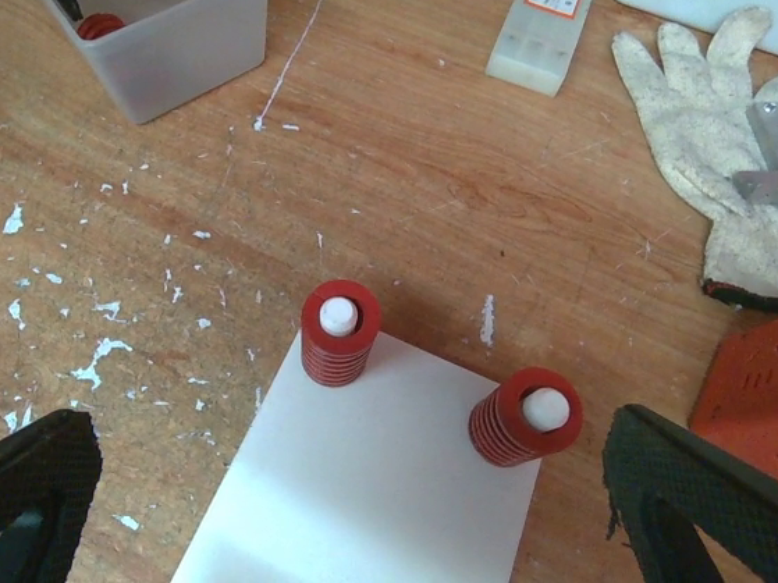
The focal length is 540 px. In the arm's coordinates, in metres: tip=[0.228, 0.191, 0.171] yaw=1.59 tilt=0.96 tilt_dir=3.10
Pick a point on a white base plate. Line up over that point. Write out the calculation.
White base plate: pixel (358, 482)
Spot straight below the gripper: (330, 489)
Error right in the picture ≈ 0.012 m
Error up in the picture ≈ 0.003 m
Picture right, in the arm's axes = (cos(yaw), sin(yaw)) = (cos(1.59), sin(1.59)) = (-0.019, 1.000)
Picture up, in the arm's axes = (-sin(yaw), cos(yaw)) = (-1.000, -0.019)
Move = error right × picture right + error up × picture up = 0.012 × (-0.019, 1.000) + 0.003 × (-1.000, -0.019) = (-0.003, 0.012) m
New position = tip + move = (0.228, 0.191) + (-0.003, 0.012) = (0.225, 0.203) m
Length of the move = √((-0.003)² + 0.012²) = 0.012 m
Already lined up (within 0.02 m)? 0.012 < 0.02, so yes
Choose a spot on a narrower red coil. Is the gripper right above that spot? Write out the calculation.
Narrower red coil: pixel (507, 440)
Spot straight below the gripper: (330, 489)
Error right in the picture ≈ 0.062 m
Error up in the picture ≈ 0.014 m
Picture right, in the arm's axes = (cos(yaw), sin(yaw)) = (cos(1.59), sin(1.59)) = (-0.019, 1.000)
Picture up, in the arm's axes = (-sin(yaw), cos(yaw)) = (-1.000, -0.019)
Move = error right × picture right + error up × picture up = 0.062 × (-0.019, 1.000) + 0.014 × (-1.000, -0.019) = (-0.015, 0.062) m
New position = tip + move = (0.228, 0.191) + (-0.015, 0.062) = (0.213, 0.253) m
Length of the move = √((-0.015)² + 0.062²) = 0.064 m
Lined up (within 0.02 m)? 0.064 ≥ 0.02, so no
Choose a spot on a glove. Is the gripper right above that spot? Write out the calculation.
Glove: pixel (692, 103)
Spot straight below the gripper: (330, 489)
Error right in the picture ≈ 0.227 m
Error up in the picture ≈ 0.225 m
Picture right, in the arm's axes = (cos(yaw), sin(yaw)) = (cos(1.59), sin(1.59)) = (-0.019, 1.000)
Picture up, in the arm's axes = (-sin(yaw), cos(yaw)) = (-1.000, -0.019)
Move = error right × picture right + error up × picture up = 0.227 × (-0.019, 1.000) + 0.225 × (-1.000, -0.019) = (-0.229, 0.223) m
New position = tip + move = (0.228, 0.191) + (-0.229, 0.223) = (-0.001, 0.414) m
Length of the move = √((-0.229)² + 0.223²) = 0.320 m
Lined up (within 0.02 m)? 0.320 ≥ 0.02, so no
